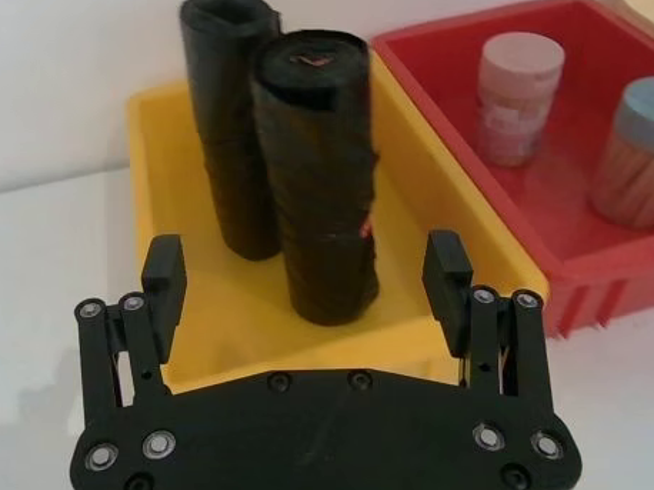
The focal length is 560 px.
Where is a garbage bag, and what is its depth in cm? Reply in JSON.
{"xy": [319, 180], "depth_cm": 24.3}
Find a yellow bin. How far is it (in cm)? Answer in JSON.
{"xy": [416, 173], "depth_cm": 35.8}
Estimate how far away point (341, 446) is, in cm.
10.6
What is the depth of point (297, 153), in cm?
23.4
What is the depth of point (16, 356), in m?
0.320
